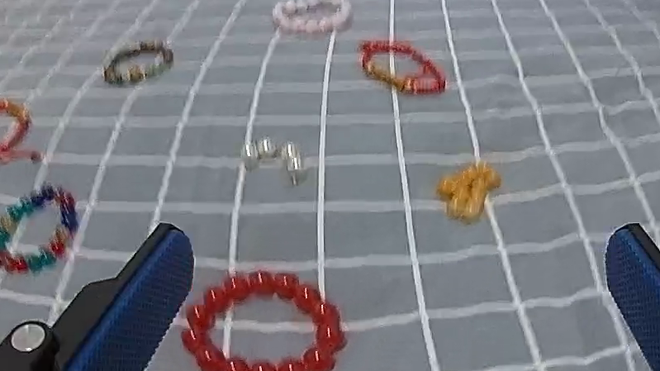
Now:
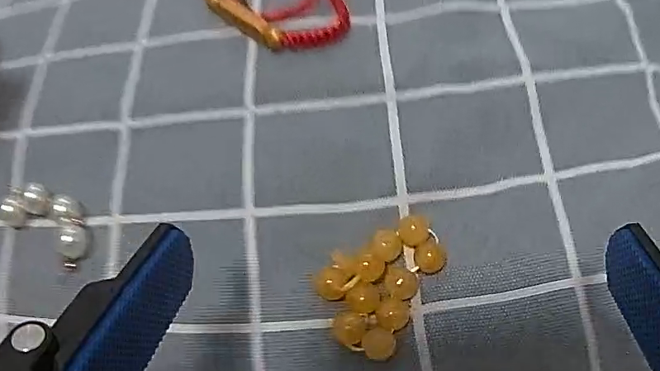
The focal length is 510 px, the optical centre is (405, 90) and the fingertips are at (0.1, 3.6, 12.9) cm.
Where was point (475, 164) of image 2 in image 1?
[512, 142]
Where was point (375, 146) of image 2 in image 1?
[463, 135]
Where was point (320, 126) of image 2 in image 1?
[435, 126]
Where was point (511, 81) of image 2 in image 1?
[528, 112]
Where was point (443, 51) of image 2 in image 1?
[494, 97]
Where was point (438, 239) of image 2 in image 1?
[496, 172]
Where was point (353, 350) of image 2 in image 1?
[458, 215]
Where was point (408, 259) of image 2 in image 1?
[481, 181]
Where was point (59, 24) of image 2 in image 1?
[263, 71]
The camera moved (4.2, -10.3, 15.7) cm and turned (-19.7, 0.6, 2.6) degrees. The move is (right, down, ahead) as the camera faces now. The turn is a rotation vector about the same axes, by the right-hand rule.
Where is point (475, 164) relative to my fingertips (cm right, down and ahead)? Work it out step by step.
Same point in image 1: (512, 142)
Lens distortion: small
Corrected for the turn = (512, 142) rotated by (19.7, -0.6, -2.6) degrees = (507, -41)
Parallax in y = -41 - 164 = -205 px
Pixels from centre = -41 - 90 = -131 px
Depth = (focal length * move down - pixels from centre * move ahead) / parallax = (510 * (-10.3) - (-131) * 15.7) / (-205) = (-5253 - (-2056.7)) / (-205) = -3196.3 / (-205) = 15.6 cm
Right of the camera = (x - centre x) * depth / focal length = (475 - 405) * 15.6 / 510 = 2.1 cm
Down from the camera = (y - centre y) * depth / focal length = (164 - 90) * 15.6 / 510 = 2.3 cm
Offset = (right, down, depth) - fingertips = (2.1, 2.3, 15.6) - (0.1, 3.6, 12.9) = (2.0, -1.3, 2.7) cm
Is that point where the fingertips would close? no
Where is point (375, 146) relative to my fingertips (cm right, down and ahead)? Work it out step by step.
Same point in image 1: (463, 135)
Lens distortion: small
Corrected for the turn = (463, 135) rotated by (19.7, -0.6, -2.6) degrees = (457, -46)
Parallax in y = -46 - 146 = -192 px
Pixels from centre = -46 - 90 = -136 px
Depth = (focal length * move down - pixels from centre * move ahead) / parallax = (510 * (-10.3) - (-136) * 15.7) / (-192) = (-5253 - (-2135.2)) / (-192) = -3117.8 / (-192) = 16.2 cm
Right of the camera = (x - centre x) * depth / focal length = (375 - 405) * 16.2 / 510 = -1.0 cm
Down from the camera = (y - centre y) * depth / focal length = (146 - 90) * 16.2 / 510 = 1.8 cm
Offset = (right, down, depth) - fingertips = (-1.0, 1.8, 16.2) - (0.1, 3.6, 12.9) = (-1.1, -1.8, 3.3) cm
Is that point where the fingertips would close? no
